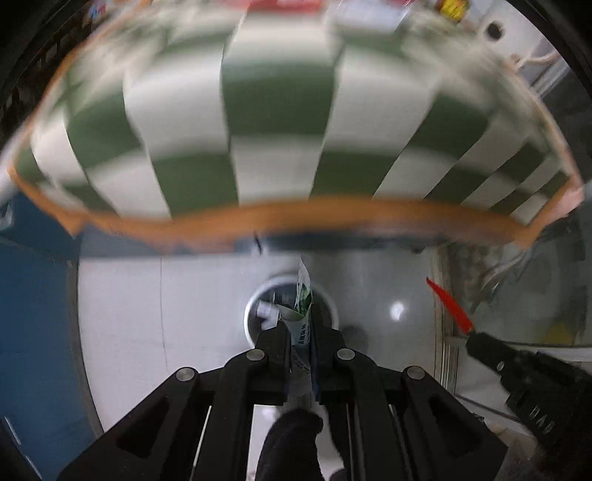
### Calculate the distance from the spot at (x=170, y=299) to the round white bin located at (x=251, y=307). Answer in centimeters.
Roughly 45.7 centimeters

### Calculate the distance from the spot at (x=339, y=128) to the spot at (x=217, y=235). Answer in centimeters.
Roughly 20.1 centimeters

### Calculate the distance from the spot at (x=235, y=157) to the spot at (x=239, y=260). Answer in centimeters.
Roughly 70.9 centimeters

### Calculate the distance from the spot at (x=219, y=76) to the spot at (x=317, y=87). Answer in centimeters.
Roughly 6.7 centimeters

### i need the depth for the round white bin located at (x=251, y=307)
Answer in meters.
Roughly 0.586 meters

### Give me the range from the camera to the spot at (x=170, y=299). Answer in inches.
Roughly 31.8 inches

